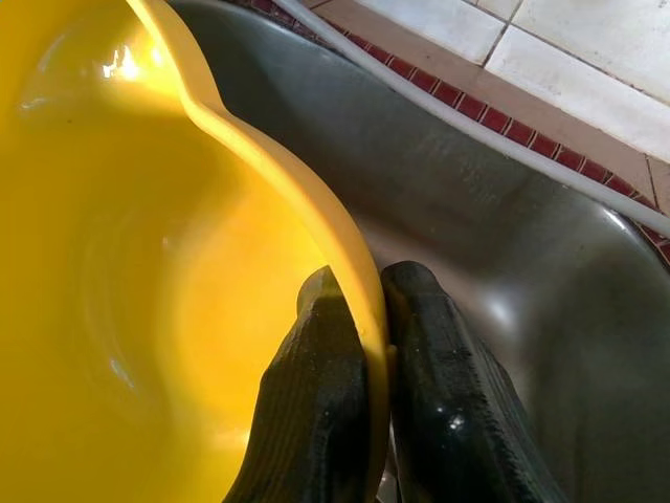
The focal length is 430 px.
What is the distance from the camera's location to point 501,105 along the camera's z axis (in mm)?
319

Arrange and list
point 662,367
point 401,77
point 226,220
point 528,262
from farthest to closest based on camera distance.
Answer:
point 528,262 → point 401,77 → point 662,367 → point 226,220

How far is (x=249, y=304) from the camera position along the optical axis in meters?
0.124

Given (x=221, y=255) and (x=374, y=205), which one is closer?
(x=221, y=255)

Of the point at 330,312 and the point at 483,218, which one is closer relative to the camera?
the point at 330,312

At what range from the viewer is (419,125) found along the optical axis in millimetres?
312

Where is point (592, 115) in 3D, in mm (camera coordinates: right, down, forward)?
(211, -107, 344)

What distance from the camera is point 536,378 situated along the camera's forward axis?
1.054 feet

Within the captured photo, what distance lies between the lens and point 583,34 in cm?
31.6

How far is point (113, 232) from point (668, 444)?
26.7cm

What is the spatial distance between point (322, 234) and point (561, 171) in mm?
267

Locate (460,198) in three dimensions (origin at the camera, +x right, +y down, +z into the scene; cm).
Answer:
(10.1, -3.9, 33.9)

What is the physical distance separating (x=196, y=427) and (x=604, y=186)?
29.4cm

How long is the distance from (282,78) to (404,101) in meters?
0.100

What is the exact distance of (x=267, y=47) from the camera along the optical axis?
1.056 ft

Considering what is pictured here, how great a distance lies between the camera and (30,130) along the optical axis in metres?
0.127

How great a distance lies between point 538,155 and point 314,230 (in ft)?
0.867

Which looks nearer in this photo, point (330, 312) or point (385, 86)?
point (330, 312)

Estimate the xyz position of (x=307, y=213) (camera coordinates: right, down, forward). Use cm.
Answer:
(-0.4, -0.5, 6.6)

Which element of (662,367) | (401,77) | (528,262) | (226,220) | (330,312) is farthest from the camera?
(528,262)

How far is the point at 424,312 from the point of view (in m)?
0.067

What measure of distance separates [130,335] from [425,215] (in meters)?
0.271

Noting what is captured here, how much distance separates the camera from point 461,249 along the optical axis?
1.207 feet
